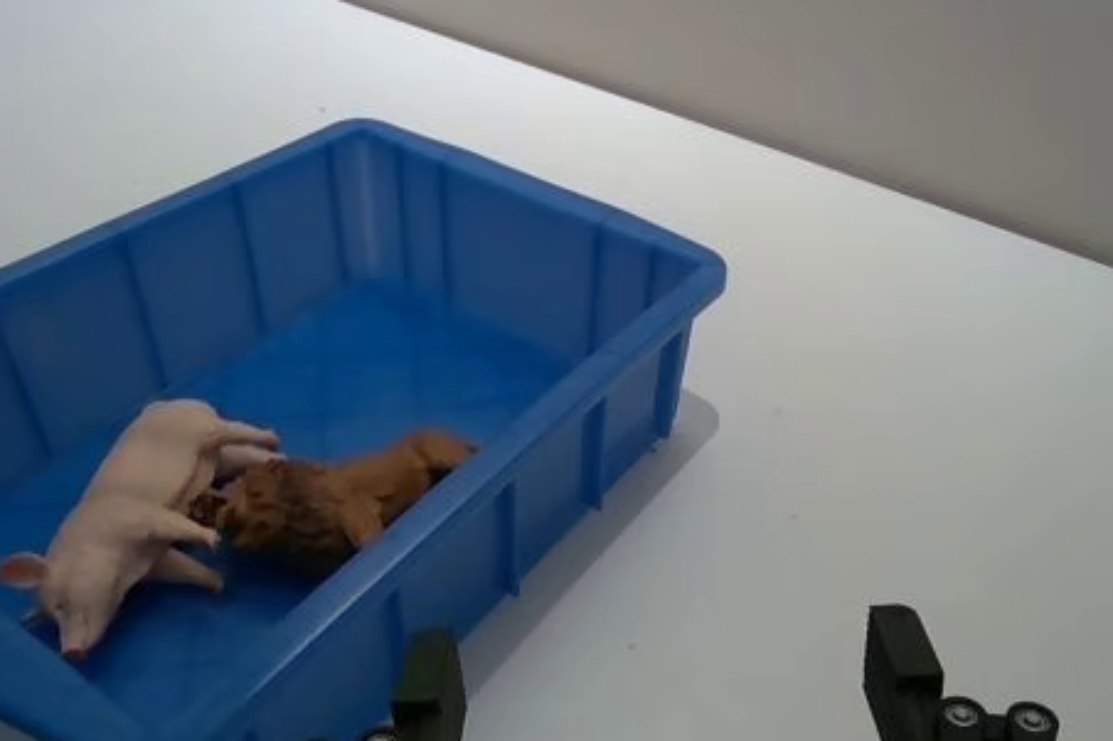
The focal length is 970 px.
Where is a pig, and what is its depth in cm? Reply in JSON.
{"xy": [124, 532], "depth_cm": 27.7}
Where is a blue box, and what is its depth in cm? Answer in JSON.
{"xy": [370, 284], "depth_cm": 42.7}
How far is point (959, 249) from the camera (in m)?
0.50
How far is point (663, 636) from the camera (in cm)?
30.7
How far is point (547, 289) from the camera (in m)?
0.39
